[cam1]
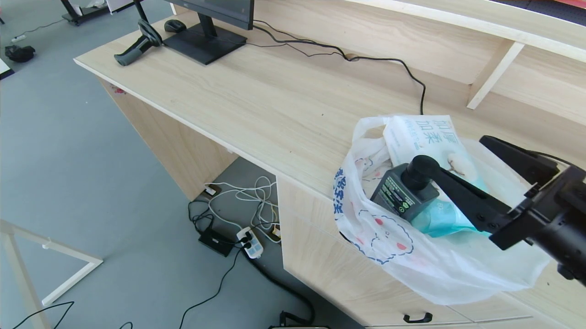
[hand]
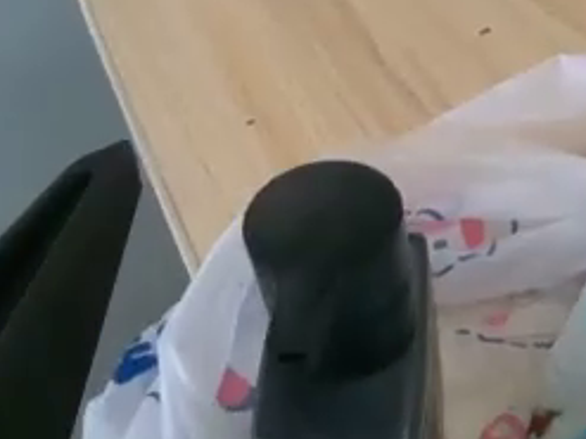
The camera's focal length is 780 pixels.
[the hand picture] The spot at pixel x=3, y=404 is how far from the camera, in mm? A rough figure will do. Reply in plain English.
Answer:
I'd say 81 mm.
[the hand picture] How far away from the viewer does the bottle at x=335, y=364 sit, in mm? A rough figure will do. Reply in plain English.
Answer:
139 mm from the camera.
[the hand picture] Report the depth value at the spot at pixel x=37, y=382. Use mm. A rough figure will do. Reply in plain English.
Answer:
It's roughly 89 mm from the lens.
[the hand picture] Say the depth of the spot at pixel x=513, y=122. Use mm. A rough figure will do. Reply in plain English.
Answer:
The depth is 303 mm.
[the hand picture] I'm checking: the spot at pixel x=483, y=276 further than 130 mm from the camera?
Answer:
yes
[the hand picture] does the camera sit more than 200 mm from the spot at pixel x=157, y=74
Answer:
yes
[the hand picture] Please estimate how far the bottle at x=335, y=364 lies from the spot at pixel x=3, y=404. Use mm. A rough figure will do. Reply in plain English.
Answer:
I get 69 mm.
